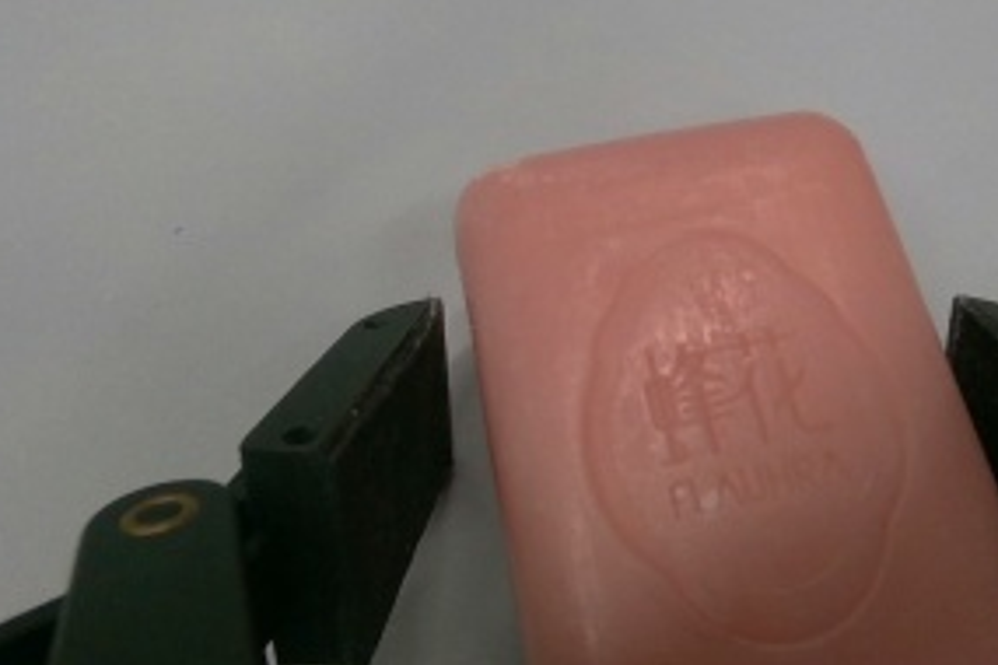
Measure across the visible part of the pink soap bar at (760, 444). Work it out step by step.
Physical span ≈ 5.0 cm
Edges: (498, 488), (964, 410)
Apparent span = √((964 − 498)² + (488 − 410)²) = 472 px
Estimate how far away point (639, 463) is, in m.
0.08
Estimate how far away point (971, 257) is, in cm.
11.5
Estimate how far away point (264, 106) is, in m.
0.12
